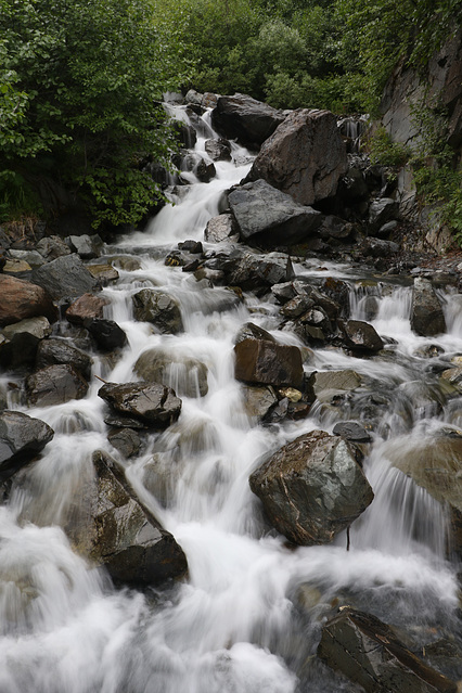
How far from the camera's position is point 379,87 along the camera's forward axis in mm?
14389

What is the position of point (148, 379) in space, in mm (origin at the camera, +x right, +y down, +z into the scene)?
(-1142, 448, 5700)

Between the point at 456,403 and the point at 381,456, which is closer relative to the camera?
the point at 381,456

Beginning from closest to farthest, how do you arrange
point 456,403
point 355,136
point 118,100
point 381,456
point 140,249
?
1. point 381,456
2. point 456,403
3. point 118,100
4. point 140,249
5. point 355,136

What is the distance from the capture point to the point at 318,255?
11485 mm

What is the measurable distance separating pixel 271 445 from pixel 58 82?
28.6 feet

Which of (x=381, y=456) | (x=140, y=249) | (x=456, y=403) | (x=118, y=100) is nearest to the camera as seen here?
(x=381, y=456)

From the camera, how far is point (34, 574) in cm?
328

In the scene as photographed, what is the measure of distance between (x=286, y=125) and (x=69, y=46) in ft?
21.5

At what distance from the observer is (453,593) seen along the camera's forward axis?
3302 mm

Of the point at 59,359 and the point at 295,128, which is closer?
the point at 59,359

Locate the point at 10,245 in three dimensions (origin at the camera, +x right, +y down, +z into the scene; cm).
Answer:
(-463, -212, 870)

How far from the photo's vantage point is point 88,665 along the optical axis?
9.51 feet

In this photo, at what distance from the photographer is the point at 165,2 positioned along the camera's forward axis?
23405 millimetres

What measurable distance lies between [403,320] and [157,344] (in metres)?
4.77

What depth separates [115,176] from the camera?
1054cm

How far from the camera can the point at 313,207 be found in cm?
1283

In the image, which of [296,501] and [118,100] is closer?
[296,501]

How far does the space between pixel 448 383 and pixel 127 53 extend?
894 centimetres

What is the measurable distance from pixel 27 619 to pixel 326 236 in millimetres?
11308

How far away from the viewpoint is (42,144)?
8064 millimetres

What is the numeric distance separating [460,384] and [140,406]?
427 cm

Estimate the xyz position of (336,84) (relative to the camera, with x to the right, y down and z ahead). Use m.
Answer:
(4.94, -12.26, 19.37)
